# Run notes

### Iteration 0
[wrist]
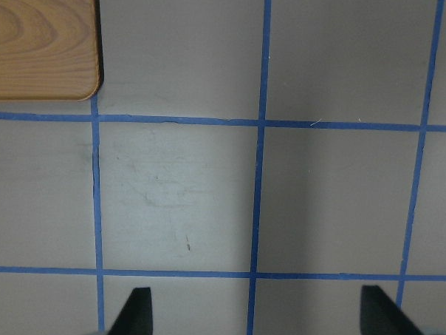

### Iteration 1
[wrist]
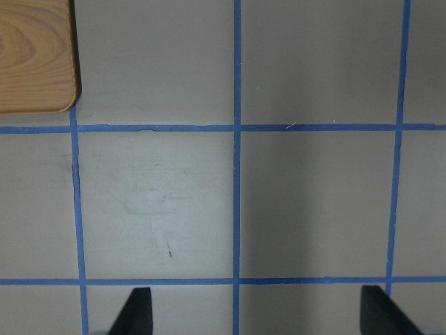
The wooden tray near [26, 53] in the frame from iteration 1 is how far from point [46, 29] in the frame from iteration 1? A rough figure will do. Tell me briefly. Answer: They're about 4 cm apart.
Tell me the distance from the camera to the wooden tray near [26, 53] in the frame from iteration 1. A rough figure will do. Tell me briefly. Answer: Close to 49 cm.
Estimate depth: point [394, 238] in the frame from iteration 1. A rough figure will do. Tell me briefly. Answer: 53 cm, roughly.
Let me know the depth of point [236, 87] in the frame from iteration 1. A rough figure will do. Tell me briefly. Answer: About 50 cm from the camera.
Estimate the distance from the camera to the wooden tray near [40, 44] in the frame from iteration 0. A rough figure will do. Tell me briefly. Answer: Estimated at 48 cm.
